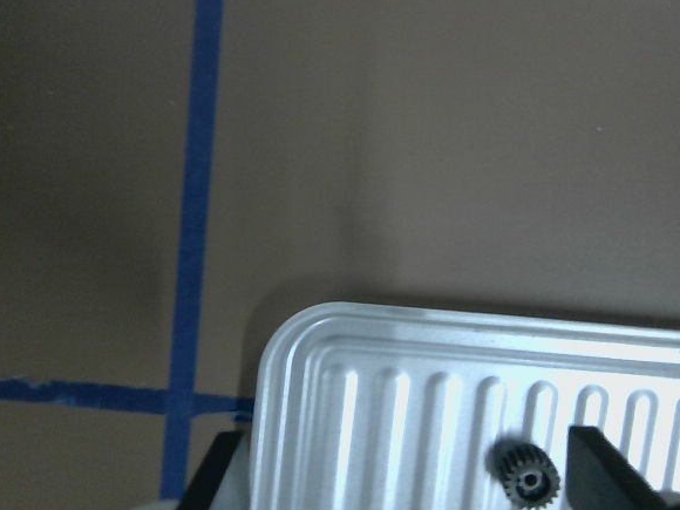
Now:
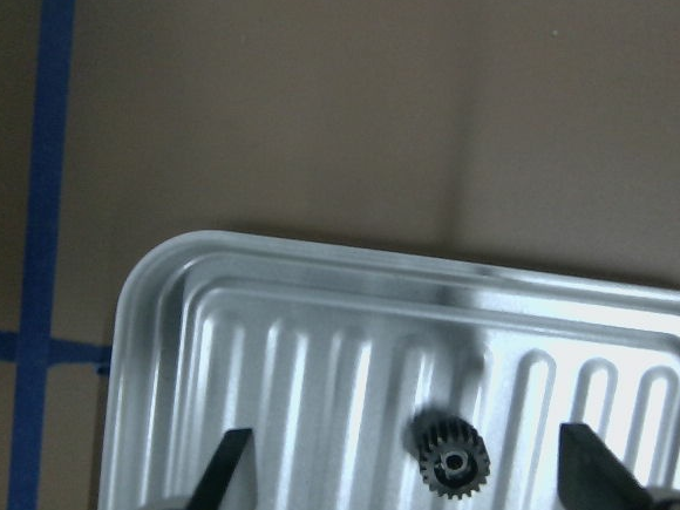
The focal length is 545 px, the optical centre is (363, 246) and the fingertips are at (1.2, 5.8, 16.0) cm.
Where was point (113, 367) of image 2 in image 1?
[254, 415]
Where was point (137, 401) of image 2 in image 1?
[270, 442]
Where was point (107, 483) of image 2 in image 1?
out of view
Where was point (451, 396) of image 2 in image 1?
[524, 426]
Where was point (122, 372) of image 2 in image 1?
[261, 418]
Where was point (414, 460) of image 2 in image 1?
[496, 480]
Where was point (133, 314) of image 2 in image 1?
[269, 371]
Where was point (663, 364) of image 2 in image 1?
out of view
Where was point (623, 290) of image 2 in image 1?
[656, 333]
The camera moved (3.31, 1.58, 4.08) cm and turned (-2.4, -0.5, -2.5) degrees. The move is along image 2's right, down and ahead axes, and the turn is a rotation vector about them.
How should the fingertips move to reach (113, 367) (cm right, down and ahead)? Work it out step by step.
Same point in image 1: (254, 415)
Lens distortion: small
With the camera's turn undone = (254, 415) rotated by (2.4, 0.5, 2.5) degrees = (254, 385)
Parallax in x = 254 - 113 = 141 px
Pixels from centre = 254 - 363 = -109 px
Depth = (focal length * move right - pixels from centre * move ahead) / parallax = (545 * 3.31 - (-109) * 4.08) / 141 = (1803.95 - (-444.72)) / 141 = 2248.67 / 141 = 15.9 cm
Right of the camera = (x - centre x) * depth / focal length = (113 - 363) * 15.9 / 545 = -7.3 cm
Down from the camera = (y - centre y) * depth / focal length = (367 - 246) * 15.9 / 545 = 3.5 cm
Offset = (right, down, depth) - fingertips = (-7.3, 3.5, 15.9) - (1.2, 5.8, 16.0) = (-8.5, -2.3, -0.1) cm
Is that point where the fingertips would close? no
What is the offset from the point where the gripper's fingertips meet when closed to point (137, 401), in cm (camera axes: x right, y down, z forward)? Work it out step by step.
Same point in image 1: (270, 442)
Lens distortion: small
With the camera's turn undone = (270, 442) rotated by (2.4, 0.5, 2.5) degrees = (268, 412)
Parallax in x = 268 - 137 = 131 px
Pixels from centre = 268 - 363 = -95 px
Depth = (focal length * move right - pixels from centre * move ahead) / parallax = (545 * 3.31 - (-95) * 4.08) / 131 = (1803.95 - (-387.6)) / 131 = 2191.55 / 131 = 16.7 cm
Right of the camera = (x - centre x) * depth / focal length = (137 - 363) * 16.7 / 545 = -6.9 cm
Down from the camera = (y - centre y) * depth / focal length = (401 - 246) * 16.7 / 545 = 4.7 cm
Offset = (right, down, depth) - fingertips = (-6.9, 4.7, 16.7) - (1.2, 5.8, 16.0) = (-8.1, -1.1, 0.7) cm
Is that point where the fingertips would close? no
